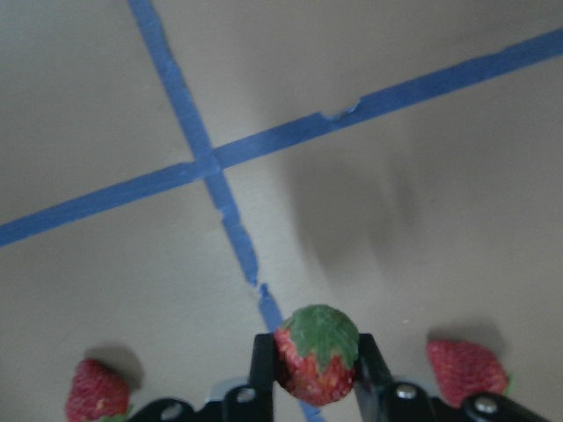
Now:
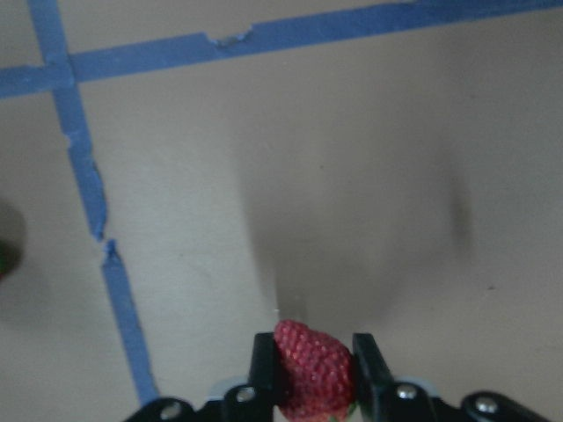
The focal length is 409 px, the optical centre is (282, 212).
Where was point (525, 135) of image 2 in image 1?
out of view
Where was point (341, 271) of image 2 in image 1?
[458, 283]
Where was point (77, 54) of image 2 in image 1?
[220, 147]
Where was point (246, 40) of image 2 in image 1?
[356, 111]
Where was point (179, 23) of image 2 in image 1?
[299, 108]
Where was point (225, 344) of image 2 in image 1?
hidden
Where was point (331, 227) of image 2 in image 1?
[445, 249]
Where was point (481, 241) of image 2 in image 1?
out of view
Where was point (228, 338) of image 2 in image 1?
hidden
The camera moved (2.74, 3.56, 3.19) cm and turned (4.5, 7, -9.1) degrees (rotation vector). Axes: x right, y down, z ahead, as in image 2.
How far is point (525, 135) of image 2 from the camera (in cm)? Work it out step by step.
Same point in image 1: out of view, so can't triangulate
Depth ~ 15.1 cm
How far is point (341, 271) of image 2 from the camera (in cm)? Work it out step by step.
Same point in image 1: (458, 283)
Lens distortion: small
With the camera's turn undone = (458, 283) rotated by (-4.5, -7, 9.1) degrees = (389, 335)
Disparity in y = 335 - 271 = 64 px
Pixels from centre = 335 - 212 = 123 px
Depth = (focal length * move down - pixels from centre * move ahead) / disparity = (409 * 3.56 - 123 * 3.19) / 64 = (1456.04 - 392.37) / 64 = 1063.67 / 64 = 16.6 cm
